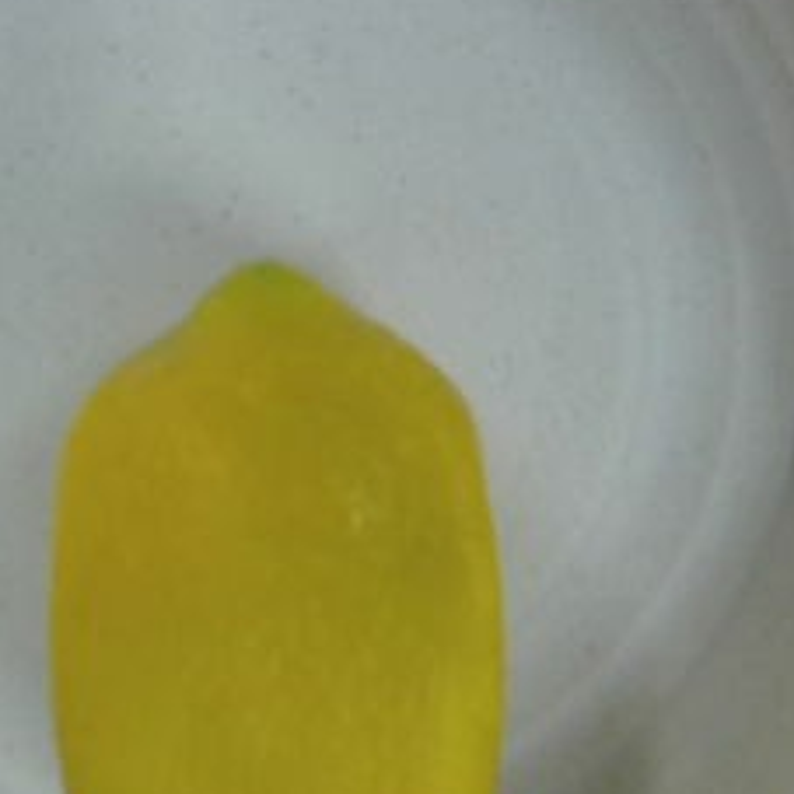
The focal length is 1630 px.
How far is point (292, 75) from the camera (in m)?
0.225
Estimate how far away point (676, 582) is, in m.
0.235
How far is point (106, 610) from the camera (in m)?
0.187
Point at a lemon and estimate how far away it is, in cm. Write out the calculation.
Position in the image: (274, 634)
Endpoints: (50, 634), (501, 634)
Size in the image = 501 - 50 = 451 px
Real size ~ 5.3 cm
Distance from the camera = focal length * real size / size in the image = 1630 * 5.3 / 451 = 19.2 cm
